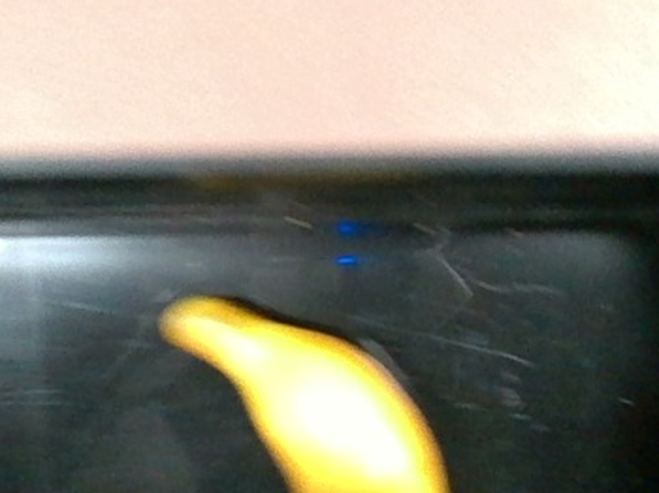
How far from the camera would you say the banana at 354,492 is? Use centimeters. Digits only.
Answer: 19.4
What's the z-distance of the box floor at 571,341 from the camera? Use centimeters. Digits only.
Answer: 21.9
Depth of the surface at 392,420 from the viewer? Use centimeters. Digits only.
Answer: 19.5
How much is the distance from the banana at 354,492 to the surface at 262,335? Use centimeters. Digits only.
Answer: 5.0
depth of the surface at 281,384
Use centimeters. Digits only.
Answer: 20.0
